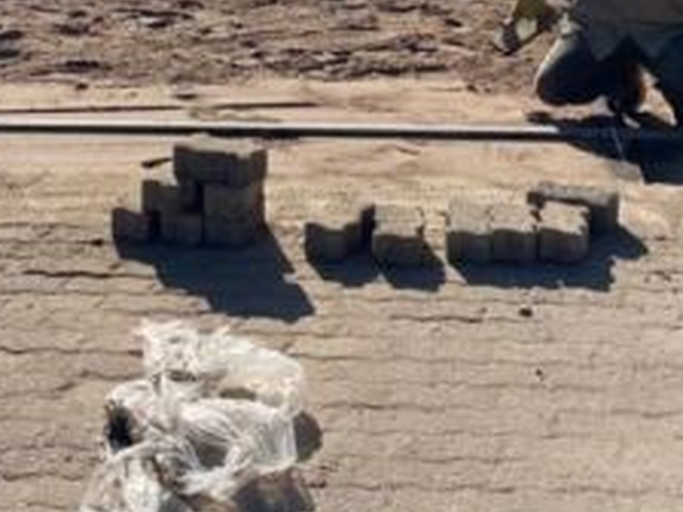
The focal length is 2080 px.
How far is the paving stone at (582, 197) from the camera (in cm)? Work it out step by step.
Edges: (526, 200), (619, 209)
Real size ~ 29.1 cm
Size in the image = sqrt((619 - 526)**2 + (209 - 200)**2) = 93 px
Distance = focal length * real size / size in the image = 2080 * 29.1 / 93 = 650.8 cm
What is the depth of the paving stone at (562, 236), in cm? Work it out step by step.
Edges: (562, 203), (562, 263)
Real size ~ 17.6 cm
Size in the image = 263 - 203 = 60 px
Distance = focal length * real size / size in the image = 2080 * 17.6 / 60 = 610.1 cm
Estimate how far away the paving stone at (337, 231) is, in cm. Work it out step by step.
Edges: (302, 231), (368, 231)
Real size ~ 19.5 cm
Size in the image = 368 - 302 = 66 px
Distance = focal length * real size / size in the image = 2080 * 19.5 / 66 = 614.5 cm
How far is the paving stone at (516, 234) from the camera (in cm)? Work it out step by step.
Edges: (513, 205), (513, 263)
Real size ~ 17.2 cm
Size in the image = 263 - 205 = 58 px
Distance = focal length * real size / size in the image = 2080 * 17.2 / 58 = 616.8 cm
